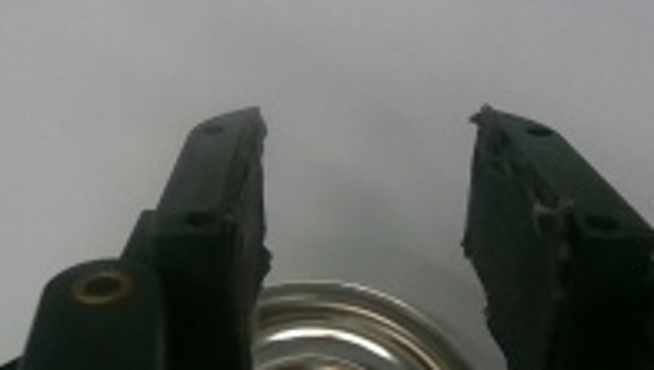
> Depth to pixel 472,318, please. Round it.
16 centimetres
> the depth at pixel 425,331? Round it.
15 centimetres
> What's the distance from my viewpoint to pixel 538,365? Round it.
8 centimetres
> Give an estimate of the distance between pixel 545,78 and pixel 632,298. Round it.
11 centimetres
